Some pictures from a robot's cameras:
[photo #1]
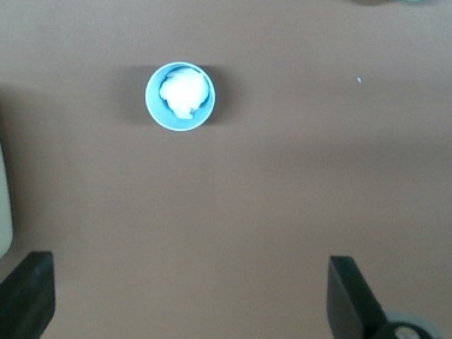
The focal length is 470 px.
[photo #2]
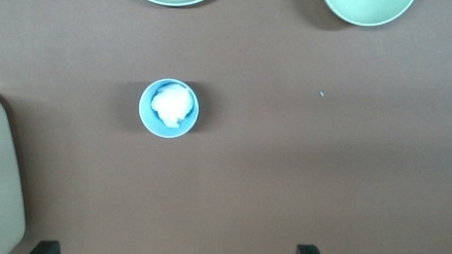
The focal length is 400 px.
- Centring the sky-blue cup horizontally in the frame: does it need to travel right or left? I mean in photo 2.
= right
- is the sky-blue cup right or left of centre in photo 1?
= left
